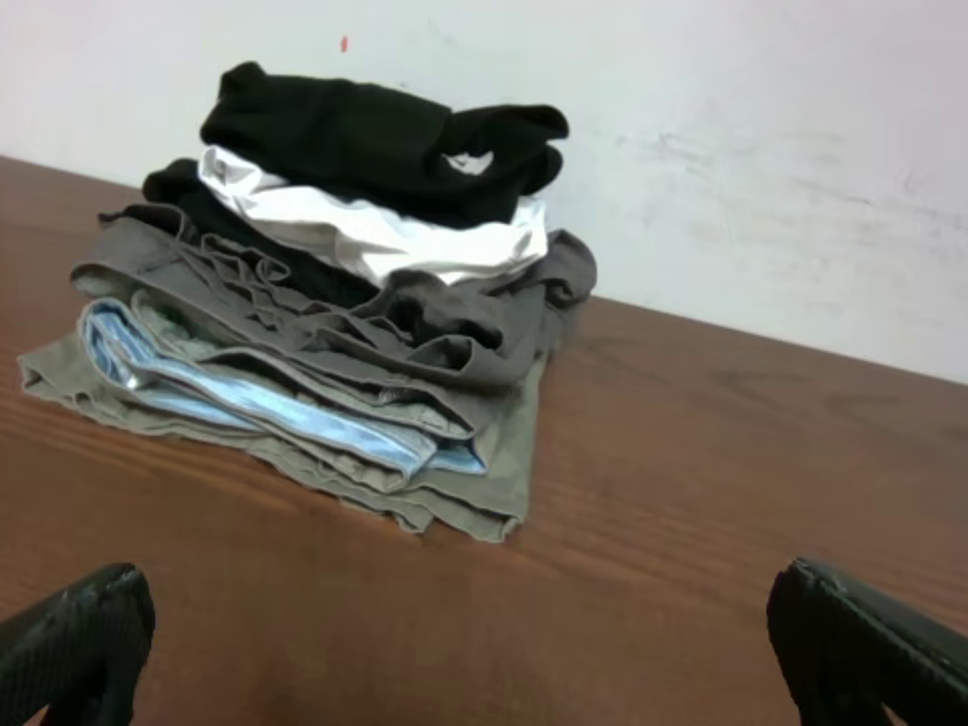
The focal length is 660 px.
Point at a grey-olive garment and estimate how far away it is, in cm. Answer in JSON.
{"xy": [440, 343], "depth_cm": 32.4}
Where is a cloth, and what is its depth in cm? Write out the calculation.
Pixel: (368, 240)
Edges: (223, 204), (541, 256)
Size in the image = √((541 − 223)² + (256 − 204)²) = 322 px
True size ≈ 19.4 cm
Depth = focal length × true size / size in the image = 660 × 19.4 / 322 = 39.8 cm
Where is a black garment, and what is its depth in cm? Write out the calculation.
Pixel: (349, 138)
Edges: (205, 123), (556, 174)
Size in the image = √((556 − 205)² + (174 − 123)²) = 355 px
True size ≈ 22.9 cm
Depth = focal length × true size / size in the image = 660 × 22.9 / 355 = 42.6 cm
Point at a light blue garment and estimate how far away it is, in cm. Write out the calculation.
Pixel: (202, 394)
Edges: (81, 332), (418, 471)
Size in the image = √((418 − 81)² + (471 − 332)²) = 365 px
True size ≈ 18.3 cm
Depth = focal length × true size / size in the image = 660 × 18.3 / 365 = 33.1 cm
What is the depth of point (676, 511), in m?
0.378
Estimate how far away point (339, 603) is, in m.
0.284
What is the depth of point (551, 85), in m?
0.538
